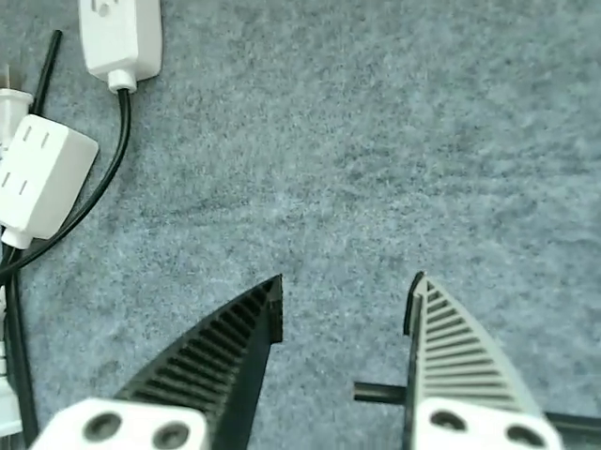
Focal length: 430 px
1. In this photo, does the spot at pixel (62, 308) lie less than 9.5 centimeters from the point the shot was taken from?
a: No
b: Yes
a
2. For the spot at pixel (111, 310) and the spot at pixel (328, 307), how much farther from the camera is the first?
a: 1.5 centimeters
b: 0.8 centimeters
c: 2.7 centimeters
c
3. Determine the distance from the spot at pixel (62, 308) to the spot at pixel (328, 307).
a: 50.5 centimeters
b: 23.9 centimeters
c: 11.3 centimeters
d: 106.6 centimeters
c
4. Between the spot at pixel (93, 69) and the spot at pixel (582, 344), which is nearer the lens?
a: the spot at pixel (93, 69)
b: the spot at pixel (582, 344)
b
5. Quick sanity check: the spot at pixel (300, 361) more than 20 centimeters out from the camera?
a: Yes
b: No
b
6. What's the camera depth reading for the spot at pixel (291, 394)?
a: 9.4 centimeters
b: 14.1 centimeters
b
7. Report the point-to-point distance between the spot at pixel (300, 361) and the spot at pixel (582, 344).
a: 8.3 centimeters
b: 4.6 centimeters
a
